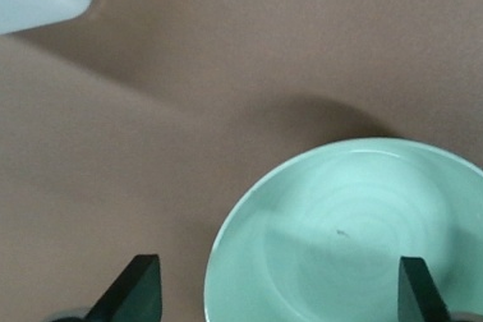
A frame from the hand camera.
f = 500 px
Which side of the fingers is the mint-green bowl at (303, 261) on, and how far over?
Right: 8mm.
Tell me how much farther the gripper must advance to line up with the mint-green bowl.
46mm.
